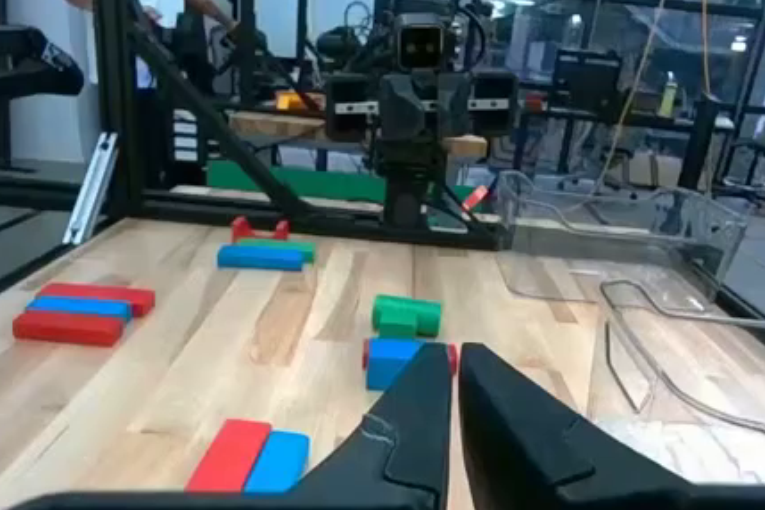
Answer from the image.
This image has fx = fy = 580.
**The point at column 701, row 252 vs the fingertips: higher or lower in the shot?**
higher

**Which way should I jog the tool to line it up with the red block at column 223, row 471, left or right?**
left

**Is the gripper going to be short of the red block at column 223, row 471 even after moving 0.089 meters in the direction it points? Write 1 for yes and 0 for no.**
1

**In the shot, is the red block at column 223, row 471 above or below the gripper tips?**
below

